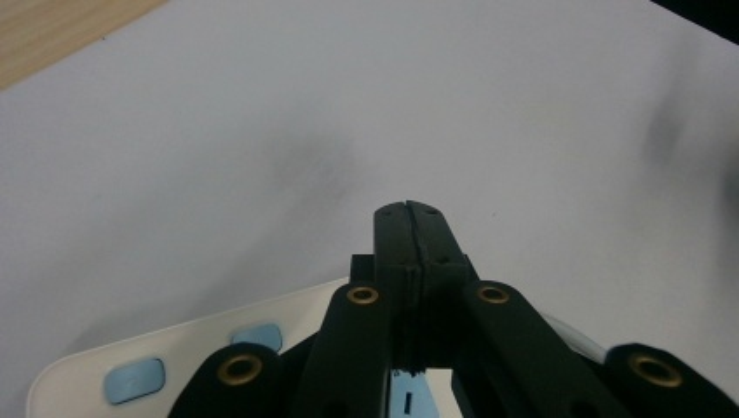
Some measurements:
**What's the depth to the spot at (532, 283)? Give it in m.**
0.212 m

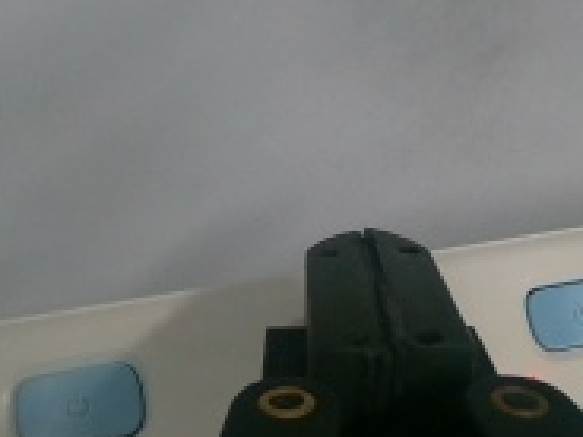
**What's the depth to the spot at (45, 384)? Give it in m.**
0.101 m

